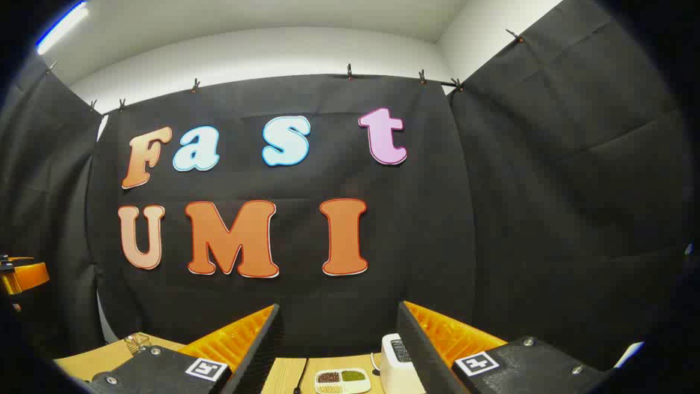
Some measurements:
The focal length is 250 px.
Prompt: Out of pixel column 344, row 314 and the white toaster located at column 399, row 368, which is closer in?
Response: The white toaster located at column 399, row 368.

Prompt: Next: pixel column 470, row 184 or pixel column 398, row 67, which is closer to the camera?
Response: Pixel column 470, row 184.

Prompt: How far is pixel column 329, row 130 from where the picture was taken?
Response: Roughly 91.4 centimetres.

Prompt: What's the range from the camera to pixel column 520, row 202?
Response: Roughly 74.7 centimetres.

Prompt: camera to pixel column 179, row 220 distance pls
Response: Roughly 71.4 centimetres.

Prompt: Depth of pixel column 453, row 235 from the viewer?
Response: Roughly 87.9 centimetres.

